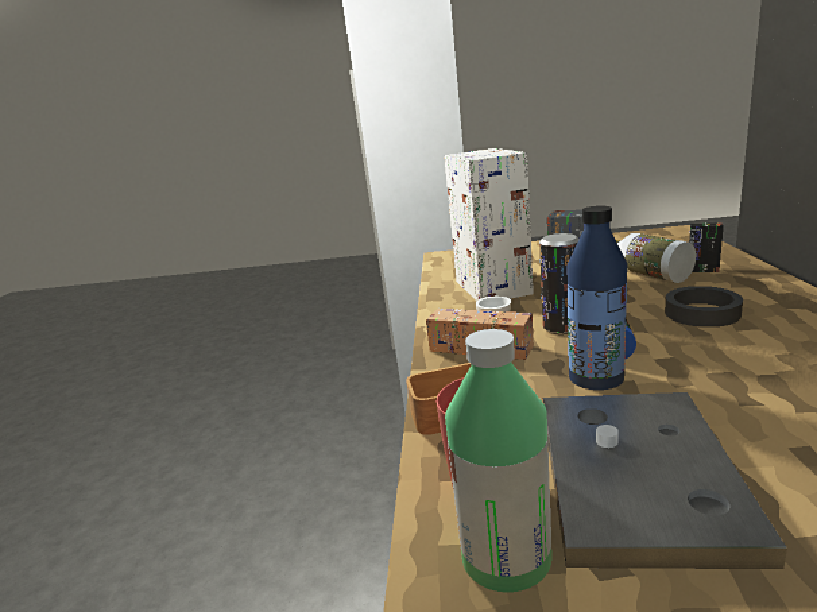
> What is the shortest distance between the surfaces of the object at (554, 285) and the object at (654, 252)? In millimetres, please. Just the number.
205
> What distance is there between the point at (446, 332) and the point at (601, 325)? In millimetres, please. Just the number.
222
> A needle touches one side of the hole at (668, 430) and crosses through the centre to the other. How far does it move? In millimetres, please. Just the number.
19
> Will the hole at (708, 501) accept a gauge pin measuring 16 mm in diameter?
Yes
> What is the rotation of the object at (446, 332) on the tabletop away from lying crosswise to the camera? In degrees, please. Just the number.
26
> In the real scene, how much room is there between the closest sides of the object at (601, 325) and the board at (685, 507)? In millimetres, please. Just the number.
43
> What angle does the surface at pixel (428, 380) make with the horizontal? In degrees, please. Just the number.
89
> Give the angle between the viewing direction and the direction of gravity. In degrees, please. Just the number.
70
